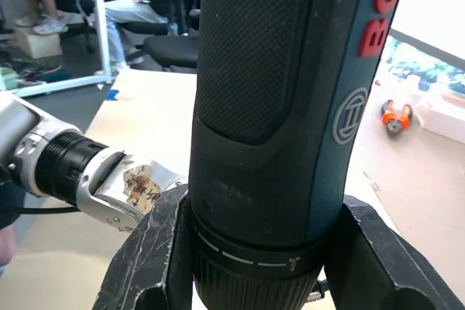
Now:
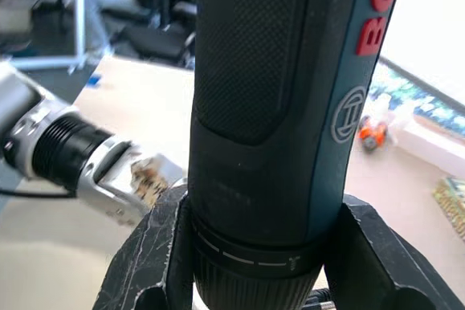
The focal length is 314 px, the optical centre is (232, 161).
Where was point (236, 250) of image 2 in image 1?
on the gripper
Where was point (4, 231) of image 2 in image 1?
[34, 244]
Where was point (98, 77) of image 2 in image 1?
[115, 91]
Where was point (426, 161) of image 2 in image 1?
[458, 140]
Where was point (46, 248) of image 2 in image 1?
[71, 257]
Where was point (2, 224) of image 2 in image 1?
[31, 237]
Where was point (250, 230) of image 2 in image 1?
on the gripper
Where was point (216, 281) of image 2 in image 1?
on the gripper
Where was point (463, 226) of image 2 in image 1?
out of view
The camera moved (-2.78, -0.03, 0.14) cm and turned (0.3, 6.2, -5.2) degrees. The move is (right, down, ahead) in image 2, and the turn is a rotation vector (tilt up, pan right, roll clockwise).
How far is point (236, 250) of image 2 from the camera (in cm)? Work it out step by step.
Match in image 1: it moves with the camera, so can't triangulate
Depth ≈ 7.1 cm
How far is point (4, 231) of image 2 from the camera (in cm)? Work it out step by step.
Match in image 1: (34, 244)
Lens distortion: small
Without the rotation = (34, 244) rotated by (-0.3, -6.2, 5.2) degrees = (-25, 231)
Parallax in x = -25 − 4 = -29 px
Pixels from centre = -25 − 232 = -257 px
Depth = (focal length × move right − pixels from centre × move ahead) ÷ parallax = (314 × (-2.78) − (-257) × 0.14) ÷ (-29) = (-872.92 − (-35.98)) ÷ (-29) = -836.94 ÷ (-29) = 28.9 cm
